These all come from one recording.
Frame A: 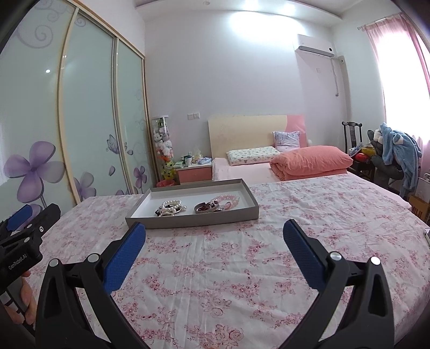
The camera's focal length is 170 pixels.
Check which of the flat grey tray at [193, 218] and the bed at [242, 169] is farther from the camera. the bed
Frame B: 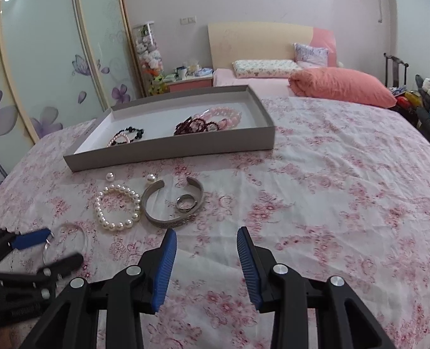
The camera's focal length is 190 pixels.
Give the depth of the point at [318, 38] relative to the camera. 157.3 cm
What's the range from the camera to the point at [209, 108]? 34.1 cm
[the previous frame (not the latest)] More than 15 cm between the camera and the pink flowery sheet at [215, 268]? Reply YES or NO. YES
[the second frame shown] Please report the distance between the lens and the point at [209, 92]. 39.2 cm
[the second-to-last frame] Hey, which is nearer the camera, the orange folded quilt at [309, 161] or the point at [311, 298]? the point at [311, 298]
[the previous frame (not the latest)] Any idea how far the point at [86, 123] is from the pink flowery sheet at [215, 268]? 138.9 cm
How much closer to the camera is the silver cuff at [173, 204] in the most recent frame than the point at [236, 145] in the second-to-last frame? 211.7 cm
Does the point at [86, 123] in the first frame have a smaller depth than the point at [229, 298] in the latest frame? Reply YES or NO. NO
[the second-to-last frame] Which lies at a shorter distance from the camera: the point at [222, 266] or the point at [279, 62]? the point at [222, 266]
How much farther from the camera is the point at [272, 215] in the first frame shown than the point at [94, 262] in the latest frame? 22.6 cm
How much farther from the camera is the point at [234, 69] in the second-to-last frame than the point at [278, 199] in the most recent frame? 190.6 cm
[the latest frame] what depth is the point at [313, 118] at 31.5 cm
